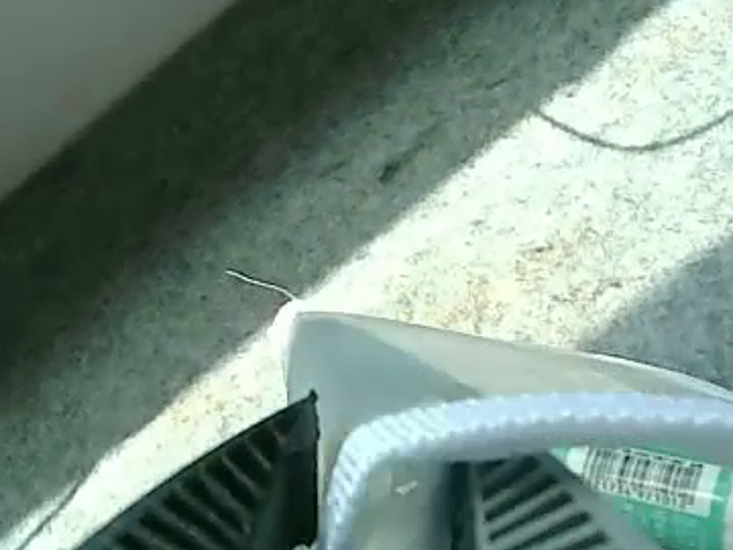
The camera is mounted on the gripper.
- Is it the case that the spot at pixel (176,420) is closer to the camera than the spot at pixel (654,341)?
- No
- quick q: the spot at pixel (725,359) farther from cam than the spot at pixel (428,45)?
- No
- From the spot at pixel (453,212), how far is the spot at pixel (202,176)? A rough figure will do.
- 12 cm
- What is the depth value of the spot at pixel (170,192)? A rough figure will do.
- 41 cm
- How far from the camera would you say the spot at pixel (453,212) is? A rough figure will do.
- 36 cm
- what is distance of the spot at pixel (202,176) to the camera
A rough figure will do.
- 41 cm
